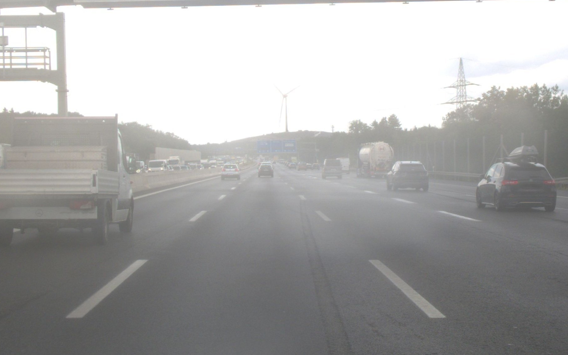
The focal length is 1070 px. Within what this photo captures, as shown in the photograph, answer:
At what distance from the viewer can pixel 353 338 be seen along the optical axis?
940 centimetres

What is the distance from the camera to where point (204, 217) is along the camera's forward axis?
29.4 m

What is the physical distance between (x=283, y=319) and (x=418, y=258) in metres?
7.03

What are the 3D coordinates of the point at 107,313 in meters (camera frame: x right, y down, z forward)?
(-1.79, 1.36, 10.79)

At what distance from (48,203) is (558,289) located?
764 centimetres

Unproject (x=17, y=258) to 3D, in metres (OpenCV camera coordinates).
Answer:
(-4.13, 1.24, 16.55)

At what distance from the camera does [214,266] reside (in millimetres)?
15625

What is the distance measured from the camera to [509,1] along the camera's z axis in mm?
27393

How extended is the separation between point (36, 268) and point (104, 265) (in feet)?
3.69

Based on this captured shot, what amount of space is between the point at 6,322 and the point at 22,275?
4155 mm

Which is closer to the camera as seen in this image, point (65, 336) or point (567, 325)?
point (65, 336)

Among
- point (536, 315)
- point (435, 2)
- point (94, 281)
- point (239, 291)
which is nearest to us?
point (536, 315)

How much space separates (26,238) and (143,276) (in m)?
3.68

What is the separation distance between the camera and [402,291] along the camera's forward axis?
12619 mm

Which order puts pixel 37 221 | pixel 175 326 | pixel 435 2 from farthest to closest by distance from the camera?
pixel 435 2
pixel 37 221
pixel 175 326

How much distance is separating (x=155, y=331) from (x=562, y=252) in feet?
34.5

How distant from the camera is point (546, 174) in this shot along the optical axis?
3112 cm

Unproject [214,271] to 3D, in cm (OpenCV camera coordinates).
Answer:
(-98, 132, 1511)

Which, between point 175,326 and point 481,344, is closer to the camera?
point 481,344

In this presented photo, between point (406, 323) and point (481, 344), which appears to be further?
point (406, 323)

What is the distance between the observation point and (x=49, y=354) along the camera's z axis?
858 cm

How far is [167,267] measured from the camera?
1540 cm

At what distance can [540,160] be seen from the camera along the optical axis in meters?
33.0
